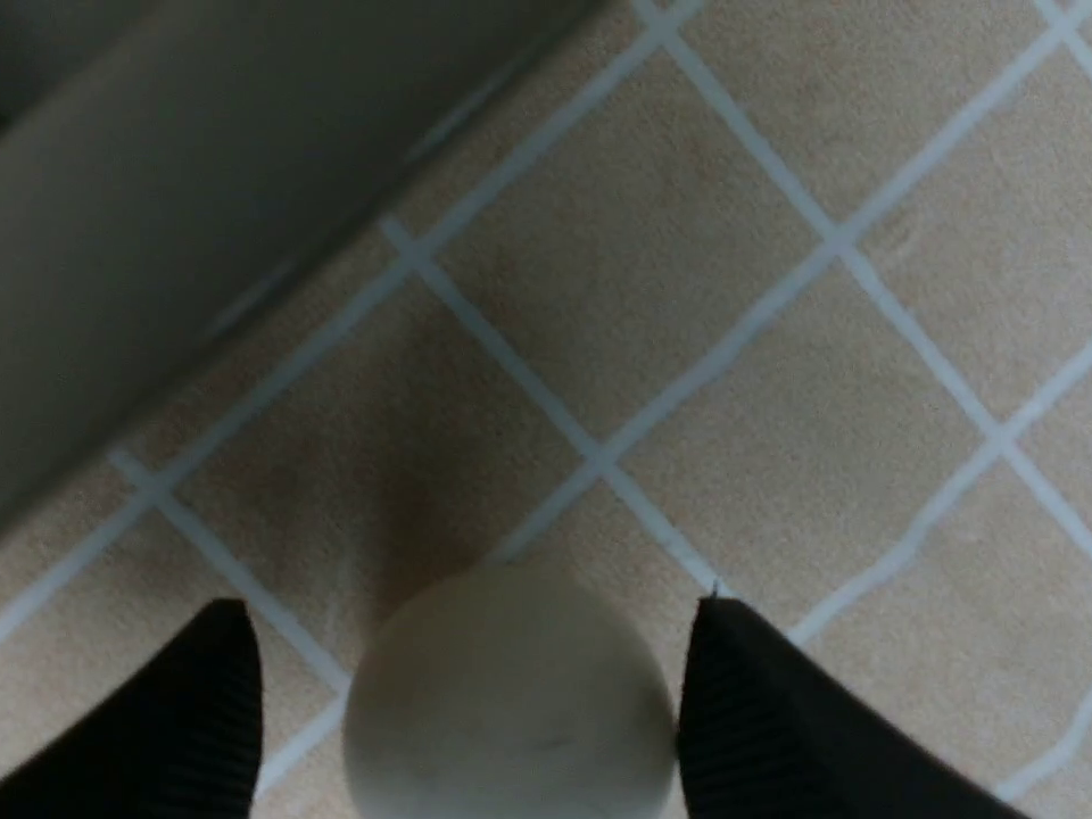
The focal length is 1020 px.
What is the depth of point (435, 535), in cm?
14.1
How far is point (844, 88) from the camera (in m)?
0.15
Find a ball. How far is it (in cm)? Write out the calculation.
Location: (507, 720)
Opposite edges: (349, 693), (669, 693)
Size in the image = 669 - 349 = 320 px
Physical size: about 3.8 cm
Depth = focal length * physical size / size in the image = 1020 * 3.8 / 320 = 12.1 cm
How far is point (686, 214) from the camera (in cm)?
14.4
